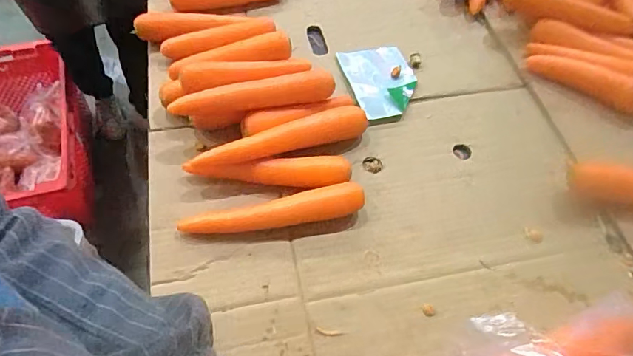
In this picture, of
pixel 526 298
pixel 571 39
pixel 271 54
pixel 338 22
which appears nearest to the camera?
pixel 526 298

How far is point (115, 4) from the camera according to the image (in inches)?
46.12

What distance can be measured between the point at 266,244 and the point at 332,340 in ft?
0.398

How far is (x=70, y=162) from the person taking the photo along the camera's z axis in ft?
4.504

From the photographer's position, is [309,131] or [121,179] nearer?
[309,131]

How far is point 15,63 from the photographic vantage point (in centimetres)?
139.6

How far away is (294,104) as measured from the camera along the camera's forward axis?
549mm

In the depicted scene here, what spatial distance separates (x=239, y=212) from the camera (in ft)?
1.580

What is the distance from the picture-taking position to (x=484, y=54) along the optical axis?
68.1 cm

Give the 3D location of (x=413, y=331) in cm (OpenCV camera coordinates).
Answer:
(9.6, 15.1, 44.2)

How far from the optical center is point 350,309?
0.450m

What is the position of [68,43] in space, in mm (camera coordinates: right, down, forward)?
(-766, -414, 1387)

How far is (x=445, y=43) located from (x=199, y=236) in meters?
0.467

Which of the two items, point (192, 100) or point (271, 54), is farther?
point (271, 54)

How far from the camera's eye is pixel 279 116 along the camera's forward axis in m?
0.545

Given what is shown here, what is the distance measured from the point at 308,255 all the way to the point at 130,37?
111.4 centimetres

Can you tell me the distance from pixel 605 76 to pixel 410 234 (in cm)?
35.0

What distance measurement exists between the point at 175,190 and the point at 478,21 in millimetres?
532

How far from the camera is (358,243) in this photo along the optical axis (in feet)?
1.614

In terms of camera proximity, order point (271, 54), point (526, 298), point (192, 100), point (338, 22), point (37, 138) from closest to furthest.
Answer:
point (526, 298) → point (192, 100) → point (271, 54) → point (338, 22) → point (37, 138)

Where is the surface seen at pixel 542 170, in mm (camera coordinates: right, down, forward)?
(276, -9, 550)

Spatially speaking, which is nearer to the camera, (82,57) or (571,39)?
(571,39)

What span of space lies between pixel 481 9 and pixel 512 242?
0.407 m
